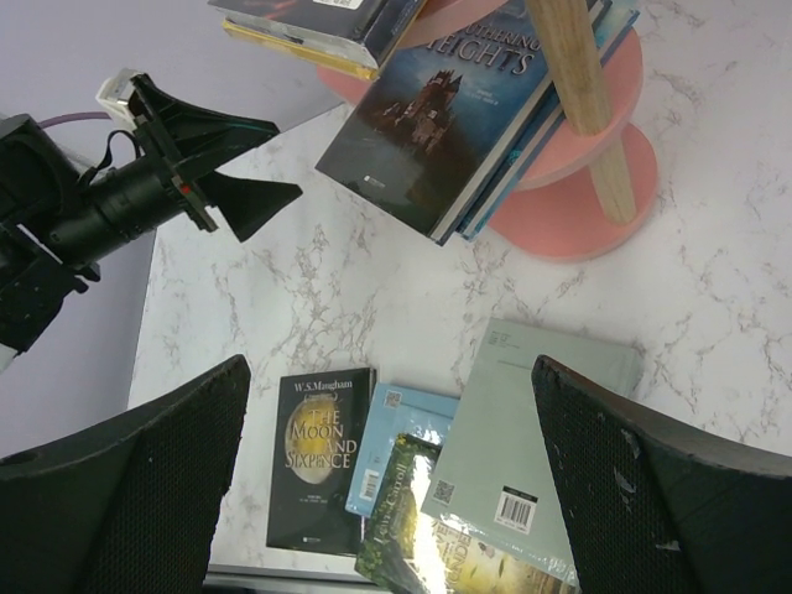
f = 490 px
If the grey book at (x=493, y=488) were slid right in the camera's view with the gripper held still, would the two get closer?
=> No.
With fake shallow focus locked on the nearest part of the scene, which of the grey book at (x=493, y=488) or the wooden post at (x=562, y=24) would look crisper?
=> The wooden post.
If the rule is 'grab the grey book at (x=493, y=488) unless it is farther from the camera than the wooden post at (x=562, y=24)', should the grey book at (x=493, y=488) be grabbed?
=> No.
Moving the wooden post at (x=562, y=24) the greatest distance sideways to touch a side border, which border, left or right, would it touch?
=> Left.
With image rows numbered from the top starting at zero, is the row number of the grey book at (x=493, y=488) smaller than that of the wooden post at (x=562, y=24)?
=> No.
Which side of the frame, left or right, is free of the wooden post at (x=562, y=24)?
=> Left.
